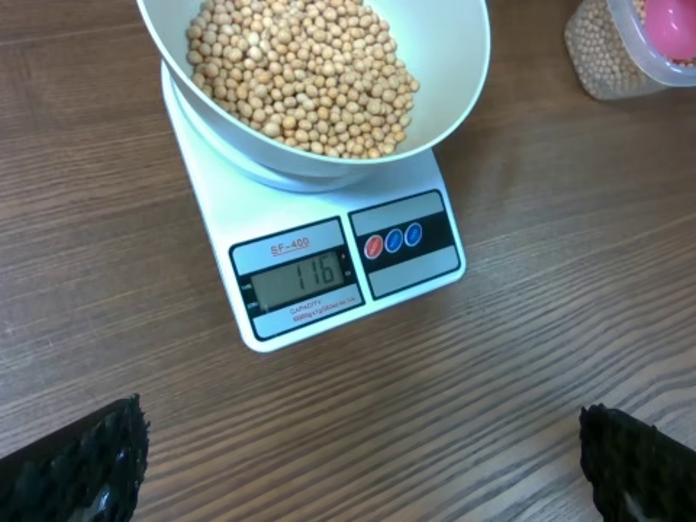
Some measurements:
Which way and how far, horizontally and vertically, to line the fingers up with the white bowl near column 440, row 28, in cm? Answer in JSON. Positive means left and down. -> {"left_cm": -3.6, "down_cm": -7.4}
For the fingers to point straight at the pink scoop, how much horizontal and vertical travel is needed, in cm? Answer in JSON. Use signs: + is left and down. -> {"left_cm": -23.0, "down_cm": -7.9}
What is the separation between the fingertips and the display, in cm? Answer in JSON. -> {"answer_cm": 18.1}
